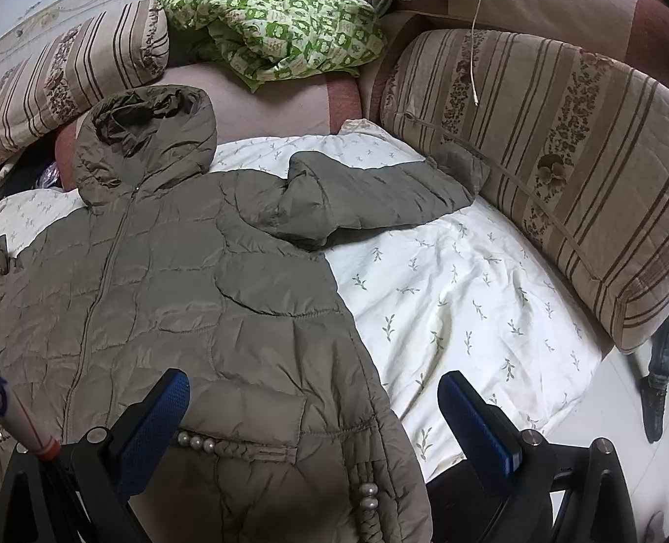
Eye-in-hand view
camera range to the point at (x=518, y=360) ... 10.0 inches
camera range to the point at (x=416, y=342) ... 10.6 inches
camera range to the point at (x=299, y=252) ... 13.1 inches
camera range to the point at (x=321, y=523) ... 5.4 inches
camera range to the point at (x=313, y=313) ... 9.6 inches
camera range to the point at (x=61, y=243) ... 12.8 inches
